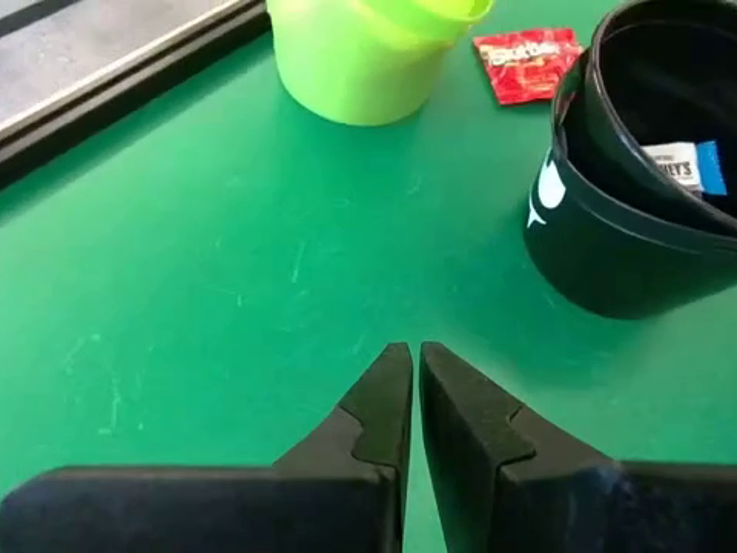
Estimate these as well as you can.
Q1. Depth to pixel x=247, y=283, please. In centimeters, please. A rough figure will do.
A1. 27 centimeters

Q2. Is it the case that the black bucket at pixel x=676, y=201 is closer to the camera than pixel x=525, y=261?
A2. yep

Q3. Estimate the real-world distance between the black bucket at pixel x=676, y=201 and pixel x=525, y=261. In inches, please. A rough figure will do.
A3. 4 inches

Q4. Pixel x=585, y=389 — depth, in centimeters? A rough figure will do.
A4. 27 centimeters

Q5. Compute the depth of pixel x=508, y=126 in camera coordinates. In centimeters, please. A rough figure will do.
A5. 35 centimeters

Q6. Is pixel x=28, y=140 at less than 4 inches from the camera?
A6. nope

